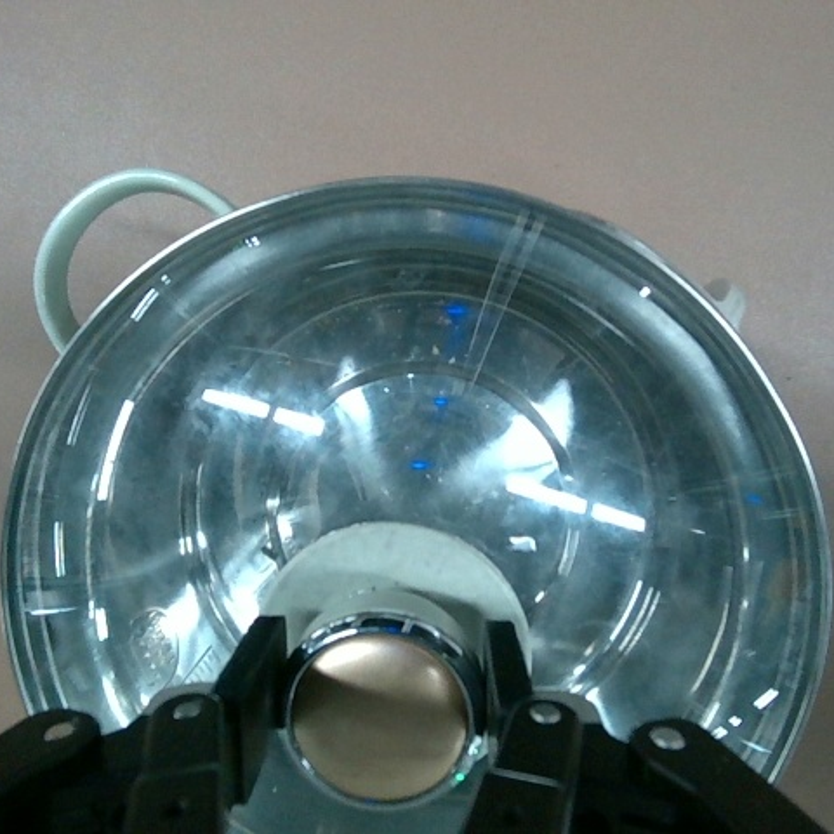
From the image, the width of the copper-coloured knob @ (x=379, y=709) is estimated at 4 centimetres.
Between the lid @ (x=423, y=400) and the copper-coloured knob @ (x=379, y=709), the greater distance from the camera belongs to the lid.
